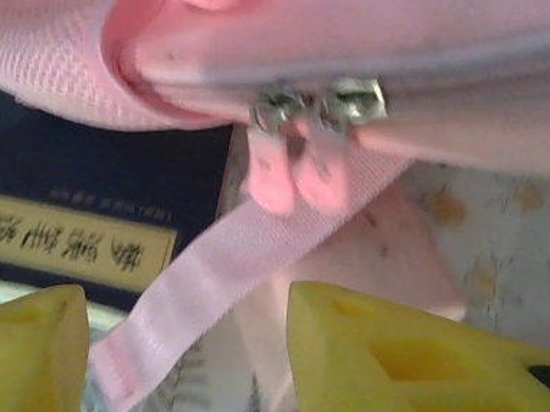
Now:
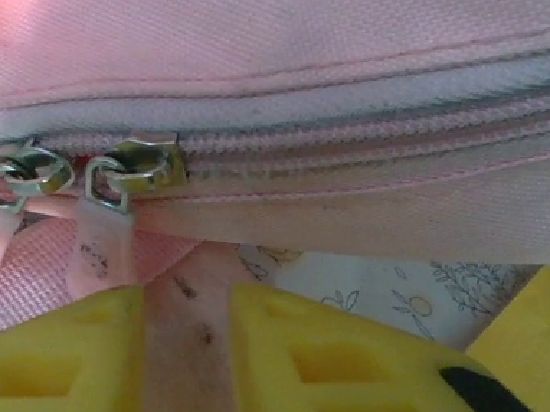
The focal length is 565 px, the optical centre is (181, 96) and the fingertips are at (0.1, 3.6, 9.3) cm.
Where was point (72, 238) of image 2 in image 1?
[304, 153]
